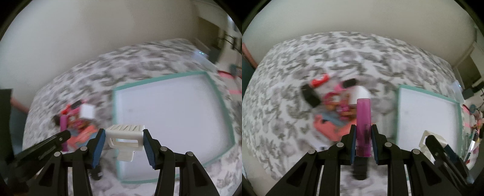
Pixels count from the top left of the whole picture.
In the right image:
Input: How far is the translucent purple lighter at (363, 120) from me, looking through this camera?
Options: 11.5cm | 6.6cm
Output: 11.5cm
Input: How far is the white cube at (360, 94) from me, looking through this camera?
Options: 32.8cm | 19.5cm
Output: 19.5cm
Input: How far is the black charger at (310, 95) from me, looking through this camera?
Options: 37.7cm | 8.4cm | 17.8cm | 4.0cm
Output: 17.8cm
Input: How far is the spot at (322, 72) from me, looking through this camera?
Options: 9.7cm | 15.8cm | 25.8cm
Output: 25.8cm
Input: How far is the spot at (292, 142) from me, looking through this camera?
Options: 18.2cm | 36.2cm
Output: 18.2cm
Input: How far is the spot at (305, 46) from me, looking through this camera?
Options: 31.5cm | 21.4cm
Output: 31.5cm
